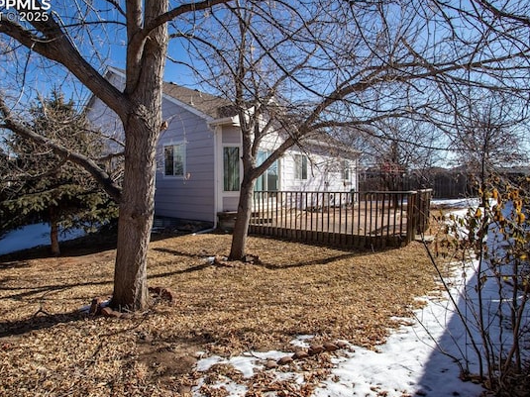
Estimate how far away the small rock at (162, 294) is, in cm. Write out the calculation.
Edges: (148, 289), (174, 297)
Real span ≈ 35.3 cm
Span in the image = √((174 - 148)² + (297 - 289)²) = 27 px
Focal length ≈ 330 px
Distance = focal length × real span / span in the image = 330 × 35.3 / 27 = 431.4 cm
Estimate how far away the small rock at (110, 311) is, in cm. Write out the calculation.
Edges: (101, 309), (121, 317)
Real span ≈ 23.2 cm
Span in the image = √((121 - 101)² + (317 - 309)²) = 22 px
Distance = focal length × real span / span in the image = 330 × 23.2 / 22 = 348.0 cm
